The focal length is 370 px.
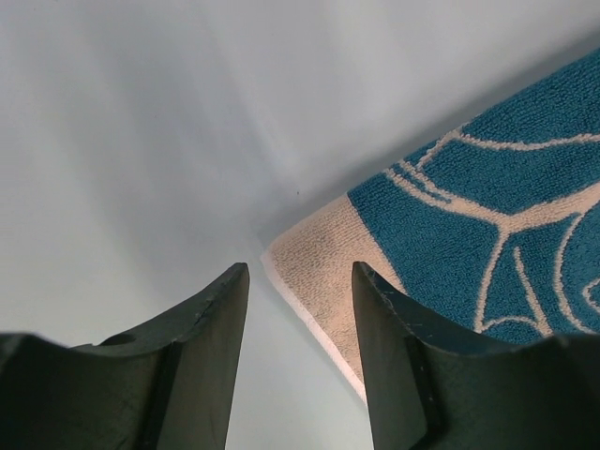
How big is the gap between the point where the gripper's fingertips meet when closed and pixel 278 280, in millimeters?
50

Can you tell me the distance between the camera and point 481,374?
44mm

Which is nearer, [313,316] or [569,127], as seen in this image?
[569,127]

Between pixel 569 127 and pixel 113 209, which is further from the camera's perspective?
pixel 113 209

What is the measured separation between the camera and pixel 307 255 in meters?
0.19

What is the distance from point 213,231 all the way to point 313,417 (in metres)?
0.13

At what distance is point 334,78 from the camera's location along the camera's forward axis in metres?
0.17

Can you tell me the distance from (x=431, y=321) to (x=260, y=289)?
0.418 ft

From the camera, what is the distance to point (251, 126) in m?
0.17

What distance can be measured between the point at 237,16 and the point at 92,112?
86 mm

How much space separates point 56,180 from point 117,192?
0.110 feet

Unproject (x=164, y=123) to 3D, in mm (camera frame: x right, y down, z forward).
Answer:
(-68, -51, 177)

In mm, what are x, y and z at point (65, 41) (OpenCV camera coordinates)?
(-112, -88, 170)

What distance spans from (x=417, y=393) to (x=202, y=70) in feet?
0.53

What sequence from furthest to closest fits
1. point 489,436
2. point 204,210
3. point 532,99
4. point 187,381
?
point 204,210 > point 532,99 > point 187,381 > point 489,436

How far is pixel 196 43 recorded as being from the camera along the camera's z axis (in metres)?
0.17

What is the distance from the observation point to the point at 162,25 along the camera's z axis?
0.17 m

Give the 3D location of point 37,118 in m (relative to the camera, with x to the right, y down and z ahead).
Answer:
(-0.133, -0.055, 0.180)

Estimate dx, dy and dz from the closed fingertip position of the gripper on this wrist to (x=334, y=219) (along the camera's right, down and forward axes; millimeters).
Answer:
(18, -22, 35)

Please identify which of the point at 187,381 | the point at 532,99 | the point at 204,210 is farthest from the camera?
the point at 204,210

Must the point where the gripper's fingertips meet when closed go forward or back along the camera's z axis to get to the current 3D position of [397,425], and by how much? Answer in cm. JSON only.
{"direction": "back", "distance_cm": 7.1}

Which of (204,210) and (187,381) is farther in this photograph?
(204,210)

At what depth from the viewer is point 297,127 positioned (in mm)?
174

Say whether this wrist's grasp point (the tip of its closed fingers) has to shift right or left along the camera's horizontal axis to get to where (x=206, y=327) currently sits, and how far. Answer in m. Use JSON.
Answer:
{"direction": "left", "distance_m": 0.020}

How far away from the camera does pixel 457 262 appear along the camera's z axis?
182mm

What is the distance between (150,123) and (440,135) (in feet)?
0.46

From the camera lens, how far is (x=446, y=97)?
16.8cm
